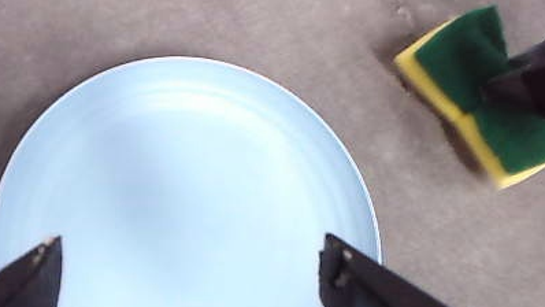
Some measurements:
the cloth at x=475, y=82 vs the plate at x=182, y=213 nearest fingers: plate
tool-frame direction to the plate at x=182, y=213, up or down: down
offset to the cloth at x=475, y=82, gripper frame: 174 mm right, then 35 mm down, then 254 mm forward
